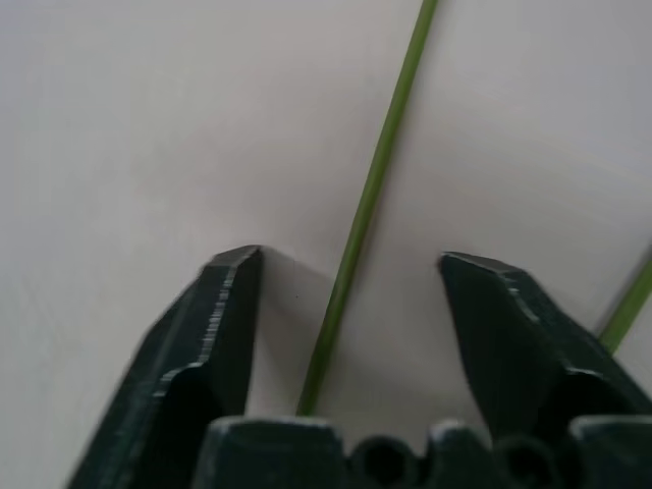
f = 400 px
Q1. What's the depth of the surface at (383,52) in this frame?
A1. Roughly 108 mm.

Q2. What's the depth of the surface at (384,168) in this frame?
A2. Roughly 106 mm.

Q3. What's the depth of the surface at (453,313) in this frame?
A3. Roughly 93 mm.

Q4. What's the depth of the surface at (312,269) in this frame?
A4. Roughly 104 mm.

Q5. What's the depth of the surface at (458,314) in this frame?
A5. Roughly 90 mm.

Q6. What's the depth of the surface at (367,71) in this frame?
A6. Roughly 108 mm.

